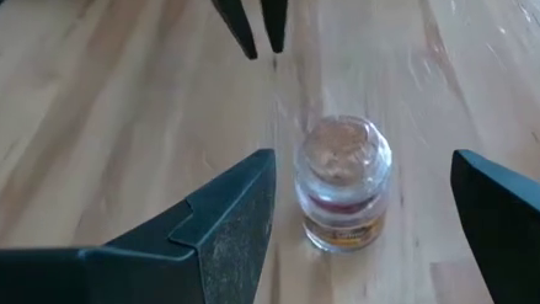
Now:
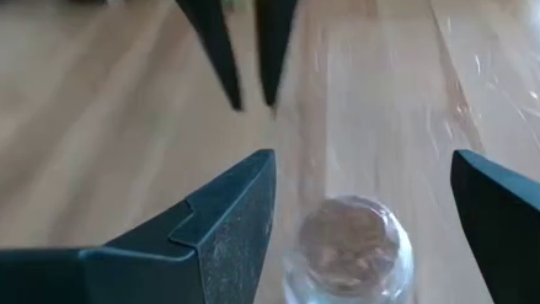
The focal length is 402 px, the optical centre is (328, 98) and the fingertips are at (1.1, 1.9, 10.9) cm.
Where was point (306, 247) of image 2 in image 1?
[309, 154]
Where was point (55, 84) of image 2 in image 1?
[78, 60]
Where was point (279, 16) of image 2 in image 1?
out of view
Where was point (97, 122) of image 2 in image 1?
[122, 86]
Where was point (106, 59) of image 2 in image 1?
[119, 33]
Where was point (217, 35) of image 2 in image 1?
[231, 3]
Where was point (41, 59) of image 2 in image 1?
[58, 40]
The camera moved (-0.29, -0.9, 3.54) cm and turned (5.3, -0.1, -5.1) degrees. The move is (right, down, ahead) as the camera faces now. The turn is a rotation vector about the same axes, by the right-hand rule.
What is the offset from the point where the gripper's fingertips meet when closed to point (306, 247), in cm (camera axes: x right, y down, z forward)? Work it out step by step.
Same point in image 1: (309, 154)
Lens distortion: small
With the camera's turn undone = (309, 154) rotated by (-5.3, 0.1, 5.1) degrees = (303, 191)
Parallax in y = 191 - 247 = -56 px
Pixels from centre = 191 - 98 = 93 px
Depth = (focal length · move down - pixels from centre · move ahead) / parallax = (402 · (-0.9) - 93 · 3.54) / (-56) = (-361.8 - 329.22) / (-56) = -691.02 / (-56) = 12.3 cm
Right of the camera = (x - centre x) · depth / focal length = (306 - 328) · 12.3 / 402 = -0.7 cm
Down from the camera = (y - centre y) · depth / focal length = (247 - 98) · 12.3 / 402 = 4.6 cm
Offset = (right, down, depth) - fingertips = (-0.7, 4.6, 12.3) - (1.1, 1.9, 10.9) = (-1.8, 2.7, 1.4) cm
Would closing now pinch that exact spot? no
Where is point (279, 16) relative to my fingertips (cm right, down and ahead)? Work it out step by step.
Same point in image 1: out of view, so can't triangulate
Depth by eye ≈ 16.7 cm
Right of the camera = (x - centre x) · depth / focal length = (279 - 328) · 16.7 / 402 = -2.0 cm
Down from the camera = (y - centre y) · depth / focal length = (16 - 98) · 16.7 / 402 = -3.4 cm
Offset = (right, down, depth) - fingertips = (-2.0, -3.4, 16.7) - (1.1, 1.9, 10.9) = (-3.1, -5.3, 5.8) cm
Would closing now pinch that exact spot? no
